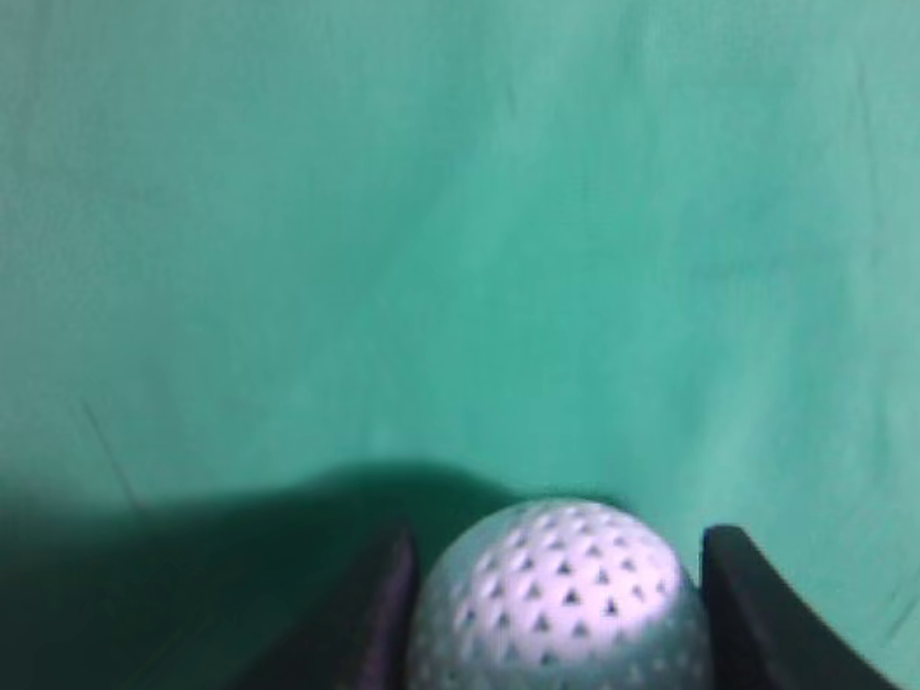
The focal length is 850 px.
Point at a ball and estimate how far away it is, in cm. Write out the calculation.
Pixel: (560, 656)
Endpoints: (410, 642), (708, 642)
Apparent span = 708 - 410 = 298 px
Real span ≈ 3.5 cm
Distance from the camera = focal length * real span / apparent span = 850 * 3.5 / 298 = 10.0 cm
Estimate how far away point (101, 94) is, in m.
0.16
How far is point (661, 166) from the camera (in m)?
0.15
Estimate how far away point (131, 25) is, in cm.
15.6
